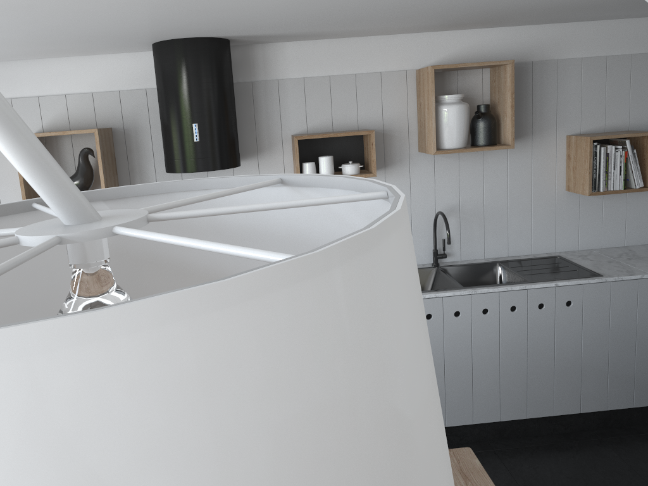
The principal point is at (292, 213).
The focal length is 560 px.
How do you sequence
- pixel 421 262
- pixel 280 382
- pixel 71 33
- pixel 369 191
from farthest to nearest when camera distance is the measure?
pixel 421 262, pixel 71 33, pixel 369 191, pixel 280 382

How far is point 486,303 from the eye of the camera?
2.98 m

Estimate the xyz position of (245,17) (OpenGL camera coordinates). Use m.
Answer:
(-0.20, 0.82, -2.35)

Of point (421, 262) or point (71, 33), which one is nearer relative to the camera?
point (71, 33)

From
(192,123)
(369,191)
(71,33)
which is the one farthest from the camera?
(192,123)

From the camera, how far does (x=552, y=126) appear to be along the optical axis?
341 cm

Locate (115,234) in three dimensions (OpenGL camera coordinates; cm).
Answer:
(-10, -1, -32)

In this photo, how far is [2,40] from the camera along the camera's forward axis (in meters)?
2.47

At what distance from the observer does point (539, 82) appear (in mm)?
3365

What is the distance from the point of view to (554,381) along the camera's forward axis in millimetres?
3077

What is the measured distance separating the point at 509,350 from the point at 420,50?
178 centimetres

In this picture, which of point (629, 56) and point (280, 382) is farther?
point (629, 56)

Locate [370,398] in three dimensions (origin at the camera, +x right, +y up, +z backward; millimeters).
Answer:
(33, -77, -231)

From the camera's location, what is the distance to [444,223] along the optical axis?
11.4 feet

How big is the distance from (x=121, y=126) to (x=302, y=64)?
111cm

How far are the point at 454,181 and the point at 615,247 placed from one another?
45.2 inches

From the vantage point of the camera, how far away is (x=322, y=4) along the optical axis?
2189 mm

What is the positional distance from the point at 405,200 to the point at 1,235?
25 centimetres

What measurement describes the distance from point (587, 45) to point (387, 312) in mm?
3708

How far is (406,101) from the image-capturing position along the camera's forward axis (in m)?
3.34

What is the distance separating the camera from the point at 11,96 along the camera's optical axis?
3.20 m

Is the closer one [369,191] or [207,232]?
[369,191]

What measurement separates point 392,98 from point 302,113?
1.78ft
